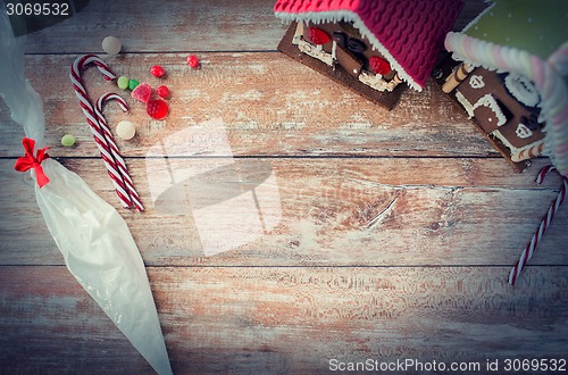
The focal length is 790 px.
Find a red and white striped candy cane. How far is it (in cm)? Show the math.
Pixel: (95, 123)
Edges: (81, 57), (123, 206)
Span in pixels = √((123 − 81)² + (206 − 57)²) = 155 px
Actual span ≈ 14.5 cm
Distance from the camera = focal length × actual span / span in pixels = 790 × 14.5 / 155 = 73.9 cm
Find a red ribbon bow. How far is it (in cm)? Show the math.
Pixel: (33, 161)
Edges: (24, 138), (42, 186)
Span in pixels = √((42 − 24)² + (186 − 138)²) = 51 px
Actual span ≈ 4.7 cm
Distance from the camera = focal length × actual span / span in pixels = 790 × 4.7 / 51 = 72.8 cm
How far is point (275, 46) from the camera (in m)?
0.75
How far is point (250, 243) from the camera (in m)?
0.74
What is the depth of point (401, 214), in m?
0.74
